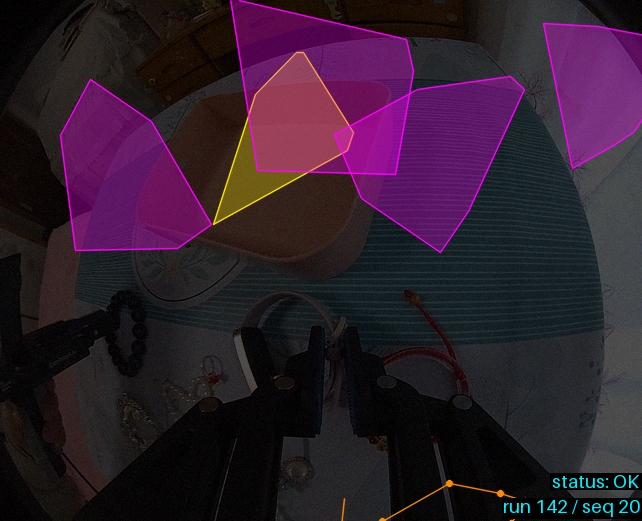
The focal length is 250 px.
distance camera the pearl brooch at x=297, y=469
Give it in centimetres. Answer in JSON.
{"answer_cm": 14.2}
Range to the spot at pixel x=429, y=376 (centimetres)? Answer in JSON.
{"answer_cm": 14.4}
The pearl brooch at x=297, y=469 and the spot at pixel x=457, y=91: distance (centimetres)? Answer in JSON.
{"answer_cm": 40.0}
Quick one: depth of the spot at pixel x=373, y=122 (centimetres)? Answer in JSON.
{"answer_cm": 18.9}
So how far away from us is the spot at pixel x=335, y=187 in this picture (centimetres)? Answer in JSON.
{"answer_cm": 19.3}
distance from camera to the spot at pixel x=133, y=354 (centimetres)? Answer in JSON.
{"answer_cm": 19.3}
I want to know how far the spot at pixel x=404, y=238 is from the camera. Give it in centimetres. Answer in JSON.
{"answer_cm": 17.4}
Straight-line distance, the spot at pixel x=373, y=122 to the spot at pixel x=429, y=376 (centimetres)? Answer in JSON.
{"answer_cm": 20.7}
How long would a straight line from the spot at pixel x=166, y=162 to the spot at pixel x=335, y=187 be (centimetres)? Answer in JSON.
{"answer_cm": 17.5}
